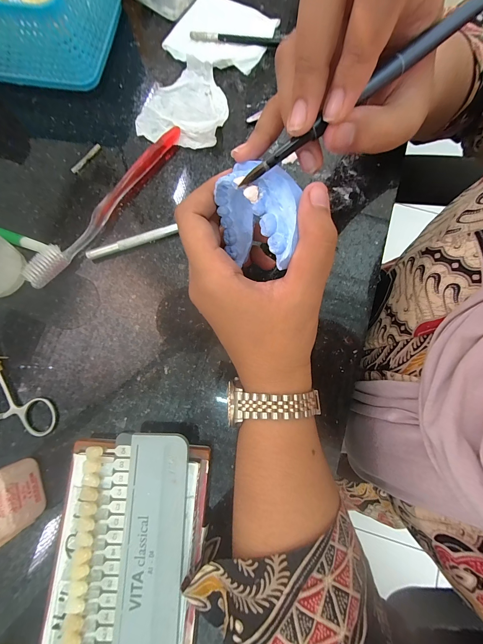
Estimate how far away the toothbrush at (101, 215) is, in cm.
23.7
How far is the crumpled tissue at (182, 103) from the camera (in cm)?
25.5
